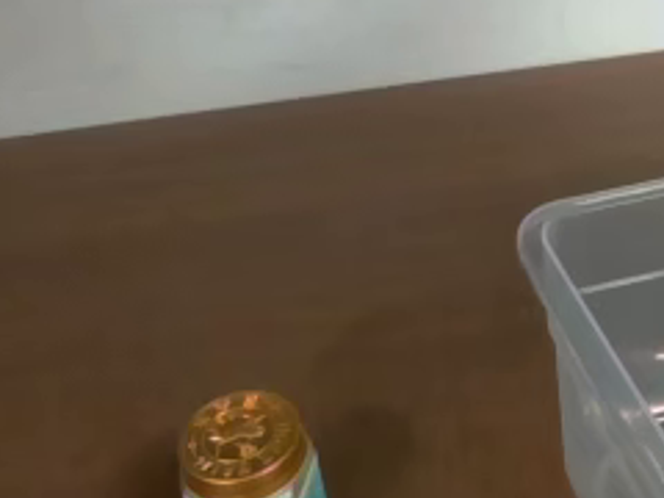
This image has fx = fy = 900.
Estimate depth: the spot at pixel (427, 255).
roughly 44.3 centimeters

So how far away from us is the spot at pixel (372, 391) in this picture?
roughly 36.9 centimeters

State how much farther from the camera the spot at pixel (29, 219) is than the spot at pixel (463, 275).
roughly 10.9 centimeters

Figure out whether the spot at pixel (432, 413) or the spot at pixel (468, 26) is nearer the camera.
the spot at pixel (432, 413)

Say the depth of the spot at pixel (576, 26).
roughly 60.1 centimeters

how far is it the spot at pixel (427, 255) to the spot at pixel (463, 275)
roughly 2.5 centimeters

